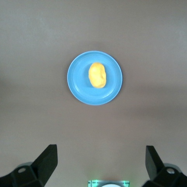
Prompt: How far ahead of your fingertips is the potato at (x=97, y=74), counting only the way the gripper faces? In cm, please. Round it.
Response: 35cm.

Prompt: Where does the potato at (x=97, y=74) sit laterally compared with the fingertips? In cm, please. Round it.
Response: Left by 4cm.

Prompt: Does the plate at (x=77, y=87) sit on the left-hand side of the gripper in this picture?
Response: Yes.

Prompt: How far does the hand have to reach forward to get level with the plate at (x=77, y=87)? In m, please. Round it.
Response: 0.41m.

